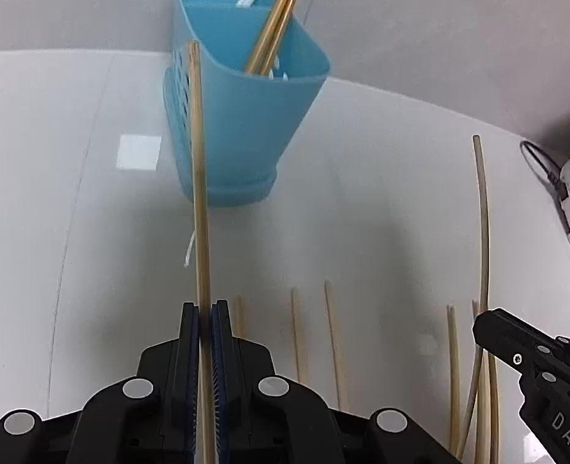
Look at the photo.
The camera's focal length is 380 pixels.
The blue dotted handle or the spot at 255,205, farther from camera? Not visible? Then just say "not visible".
not visible

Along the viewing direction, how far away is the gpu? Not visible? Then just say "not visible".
not visible

At which pixel can you see the blue utensil holder, and how far away, in cm? Not visible? Then just say "not visible".
241,111, 21.3 cm

Find the distance between the spot at 274,287 and the camera.
About 28.6 cm.

